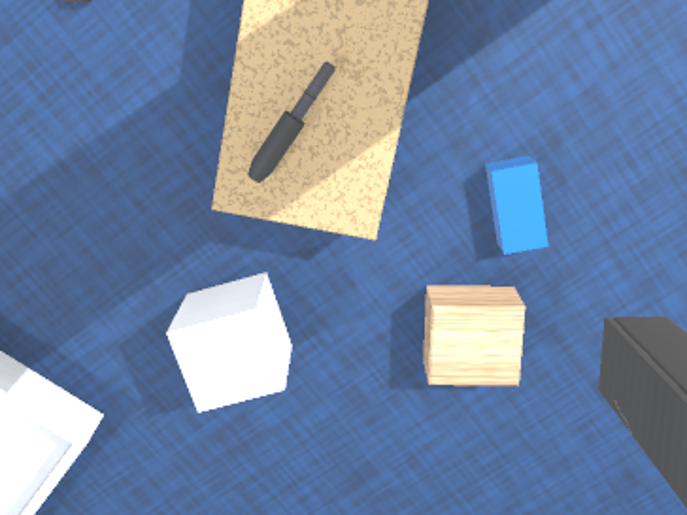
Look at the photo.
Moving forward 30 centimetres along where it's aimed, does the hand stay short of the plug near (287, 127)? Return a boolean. false
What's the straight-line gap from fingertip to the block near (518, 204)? 27.9 centimetres
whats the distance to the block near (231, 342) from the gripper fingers 25.6 centimetres
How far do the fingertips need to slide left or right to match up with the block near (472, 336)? right by 8.7 centimetres
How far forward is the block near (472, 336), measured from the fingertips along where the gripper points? 24.6 centimetres
